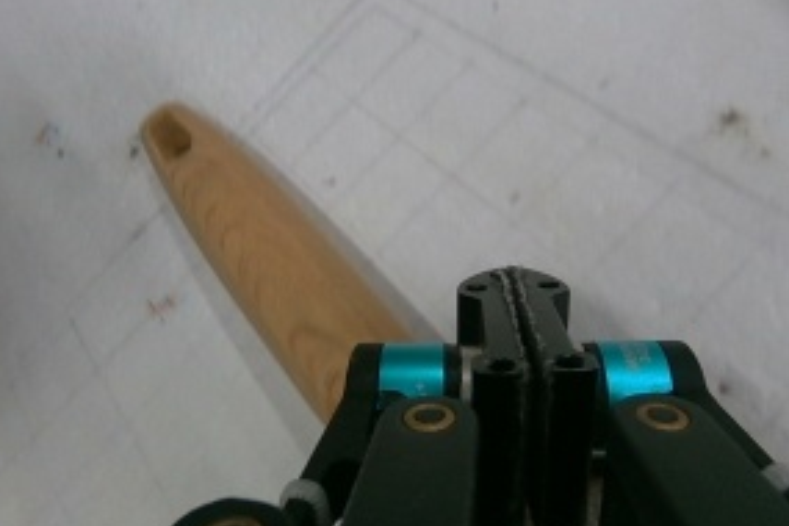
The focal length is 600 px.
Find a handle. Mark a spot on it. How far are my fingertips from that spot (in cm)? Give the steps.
Where the fingertips would meet: at (492, 333), depth ≈ 11.2 cm
Handle: at (261, 261), depth ≈ 11.7 cm
Ahead = object depth - fingertip depth = 11.7 - 11.2 = 0.5 cm
Right of the fingertips ≈ -4.4 cm
Down from the fingertips ≈ -1.4 cm
Straight-line distance = √(ahead² + right² + down²) = √(0.5² + (-4.4)² + (-1.4)²) = 4.6 cm
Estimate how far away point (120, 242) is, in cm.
16.8
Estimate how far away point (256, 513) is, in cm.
5.7
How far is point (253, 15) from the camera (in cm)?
18.3
